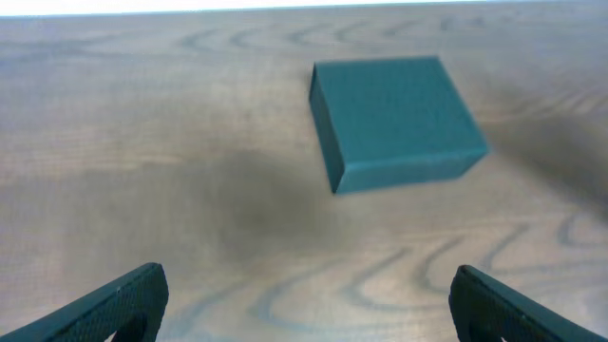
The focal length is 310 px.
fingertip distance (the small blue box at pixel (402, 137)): 34 centimetres.
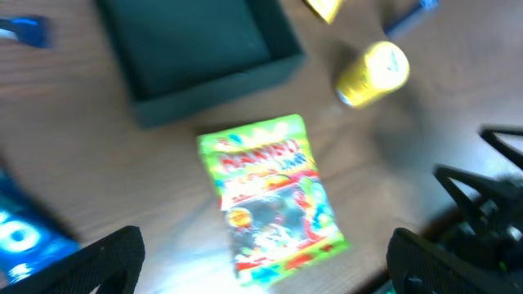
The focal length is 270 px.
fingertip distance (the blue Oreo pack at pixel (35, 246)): 25 centimetres.
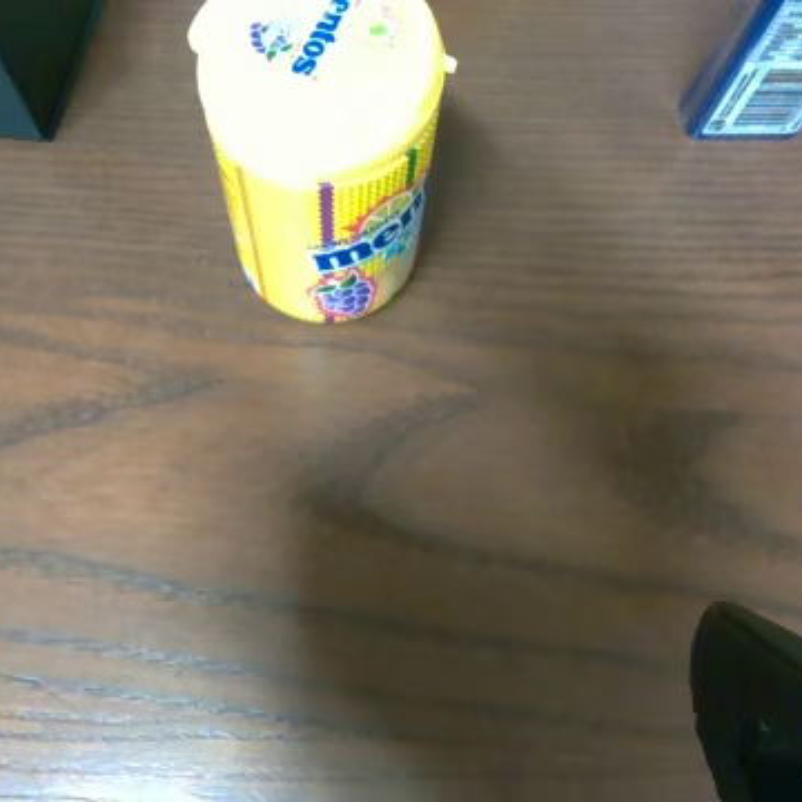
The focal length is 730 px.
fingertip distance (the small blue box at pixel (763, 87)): 24 centimetres.
